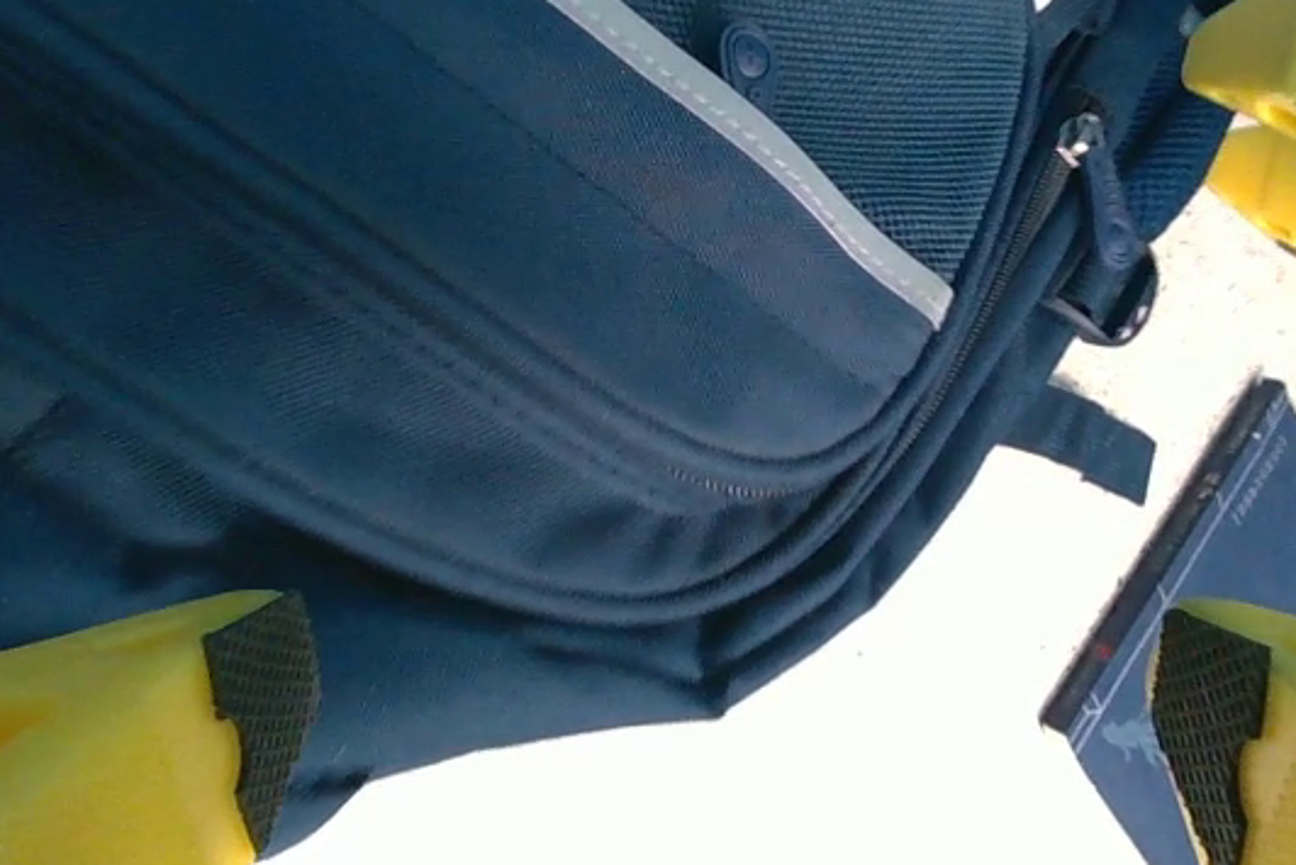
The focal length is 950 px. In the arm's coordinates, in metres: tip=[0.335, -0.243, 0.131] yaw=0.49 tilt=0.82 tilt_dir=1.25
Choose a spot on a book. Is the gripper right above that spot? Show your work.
Book: at (1265, 529)
Going straight down, the gripper lands at: (482, 547)
Gap right in the picture ≈ 0.341 m
Gap up in the picture ≈ -0.041 m
Picture right, in the arm's axes = (cos(yaw), sin(yaw)) = (cos(0.49), sin(0.49)) = (0.882, 0.471)
Picture up, in the arm's axes = (-sin(yaw), cos(yaw)) = (-0.471, 0.882)
Move = gap right × picture right + gap up × picture up = 0.341 × (0.882, 0.471) + (-0.041) × (-0.471, 0.882) = (0.320, 0.124) m
Target = tip + move = (0.335, -0.243) + (0.320, 0.124) = (0.655, -0.119) m
Length of the move = √(0.320² + 0.124²) = 0.343 m
Lined up (within 0.02 m)? 0.343 ≥ 0.02, so no
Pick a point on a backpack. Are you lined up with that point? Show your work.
Backpack: at (542, 169)
Going straight down, the gripper lands at: (482, 547)
Gap right in the picture ≈ 0.005 m
Gap up in the picture ≈ 0.055 m
Picture right, in the arm's axes = (cos(yaw), sin(yaw)) = (cos(0.49), sin(0.49)) = (0.882, 0.471)
Picture up, in the arm's axes = (-sin(yaw), cos(yaw)) = (-0.471, 0.882)
Move = gap right × picture right + gap up × picture up = 0.005 × (0.882, 0.471) + 0.055 × (-0.471, 0.882) = (-0.021, 0.051) m
Target = tip + move = (0.335, -0.243) + (-0.021, 0.051) = (0.314, -0.192) m
Length of the move = √((-0.021)² + 0.051²) = 0.055 m
Lined up (within 0.02 m)? 0.055 ≥ 0.02, so no
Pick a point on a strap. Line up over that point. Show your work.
Strap: at (1065, 430)
Going straight down, the gripper lands at: (482, 547)
Gap right in the picture ≈ 0.218 m
Gap up in the picture ≈ 0.004 m
Picture right, in the arm's axes = (cos(yaw), sin(yaw)) = (cos(0.49), sin(0.49)) = (0.882, 0.471)
Picture up, in the arm's axes = (-sin(yaw), cos(yaw)) = (-0.471, 0.882)
Move = gap right × picture right + gap up × picture up = 0.218 × (0.882, 0.471) + 0.004 × (-0.471, 0.882) = (0.190, 0.106) m
Target = tip + move = (0.335, -0.243) + (0.190, 0.106) = (0.525, -0.137) m
Length of the move = √(0.190² + 0.106²) = 0.218 m
Lined up already (within 0.02 m)? 0.218 ≥ 0.02, so no
